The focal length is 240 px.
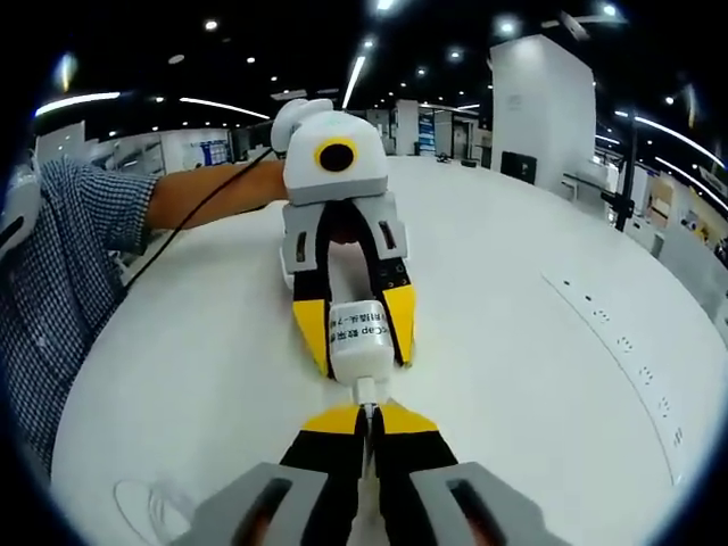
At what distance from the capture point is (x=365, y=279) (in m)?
0.242

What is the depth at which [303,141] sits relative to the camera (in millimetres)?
120

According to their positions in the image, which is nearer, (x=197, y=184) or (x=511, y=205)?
(x=197, y=184)

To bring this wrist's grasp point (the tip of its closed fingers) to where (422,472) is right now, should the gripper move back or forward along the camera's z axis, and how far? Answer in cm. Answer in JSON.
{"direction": "back", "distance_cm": 7.3}

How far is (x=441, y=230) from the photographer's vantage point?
34.6 centimetres

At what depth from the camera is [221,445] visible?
0.332ft

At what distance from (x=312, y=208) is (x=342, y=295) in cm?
8.7

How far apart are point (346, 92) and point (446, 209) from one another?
21.196ft

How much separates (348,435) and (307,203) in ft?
0.482

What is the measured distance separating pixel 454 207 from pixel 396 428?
0.457 metres

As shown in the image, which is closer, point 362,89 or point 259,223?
point 259,223

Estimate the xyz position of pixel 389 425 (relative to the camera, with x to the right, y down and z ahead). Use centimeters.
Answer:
(0.9, 5.6, 8.5)

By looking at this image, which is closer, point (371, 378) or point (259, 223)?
point (371, 378)

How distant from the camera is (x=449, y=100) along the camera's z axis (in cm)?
456.5

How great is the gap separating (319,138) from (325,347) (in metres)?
0.127

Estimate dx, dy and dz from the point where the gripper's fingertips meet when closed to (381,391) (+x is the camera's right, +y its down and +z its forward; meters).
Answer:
(-0.002, 0.009, 0.011)

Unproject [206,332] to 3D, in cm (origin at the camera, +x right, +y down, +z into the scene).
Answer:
(-14.6, 4.1, 18.0)

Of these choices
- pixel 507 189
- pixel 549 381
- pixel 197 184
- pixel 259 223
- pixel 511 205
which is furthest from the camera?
pixel 507 189

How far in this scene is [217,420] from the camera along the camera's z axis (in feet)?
0.378

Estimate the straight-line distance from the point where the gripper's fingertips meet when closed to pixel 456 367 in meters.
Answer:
0.054

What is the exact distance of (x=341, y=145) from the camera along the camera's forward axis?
0.402 feet

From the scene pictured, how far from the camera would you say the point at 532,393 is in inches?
4.81

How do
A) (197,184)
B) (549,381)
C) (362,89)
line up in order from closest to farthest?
(549,381)
(197,184)
(362,89)

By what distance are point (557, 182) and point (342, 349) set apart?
280.4 cm

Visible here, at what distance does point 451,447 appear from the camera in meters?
0.104

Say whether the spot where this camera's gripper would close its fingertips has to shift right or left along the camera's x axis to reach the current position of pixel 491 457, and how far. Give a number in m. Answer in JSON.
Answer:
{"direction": "right", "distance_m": 0.057}

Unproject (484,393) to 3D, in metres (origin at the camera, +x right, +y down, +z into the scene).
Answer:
(0.075, 0.068, 0.130)
